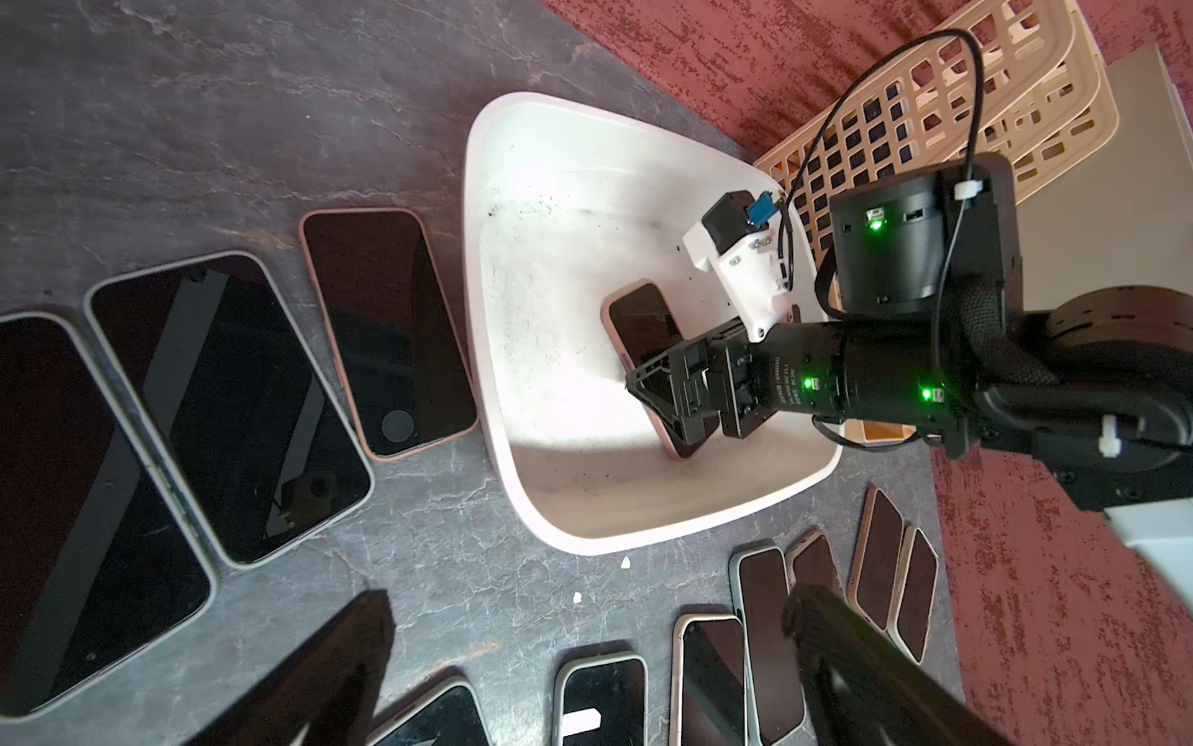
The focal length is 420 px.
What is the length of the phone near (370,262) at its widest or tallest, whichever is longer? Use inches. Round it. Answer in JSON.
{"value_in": 6}
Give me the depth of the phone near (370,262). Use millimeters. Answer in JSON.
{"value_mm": 267}
